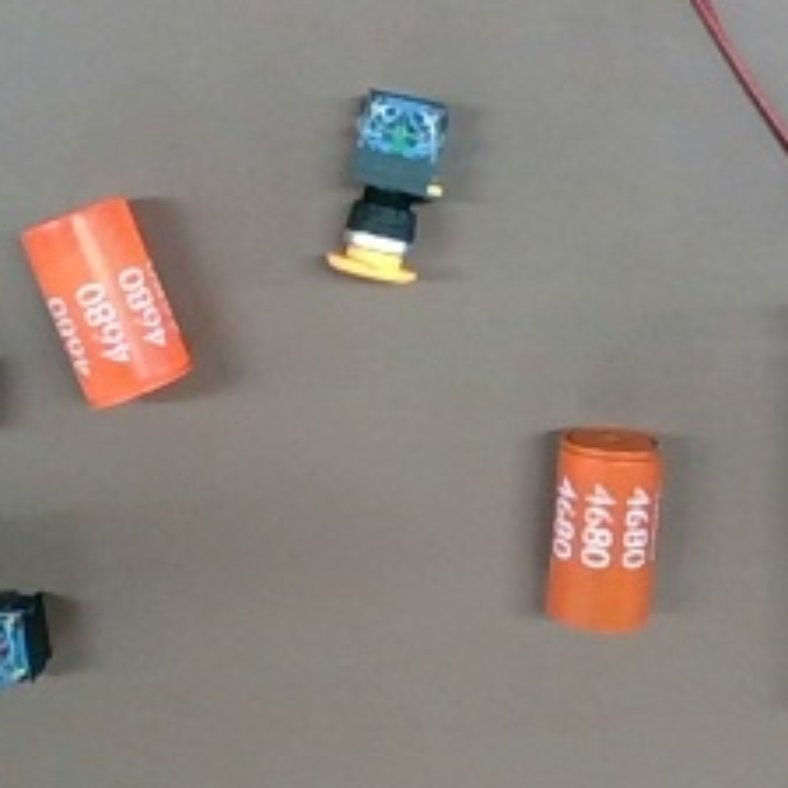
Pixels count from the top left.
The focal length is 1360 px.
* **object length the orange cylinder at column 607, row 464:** 3 inches
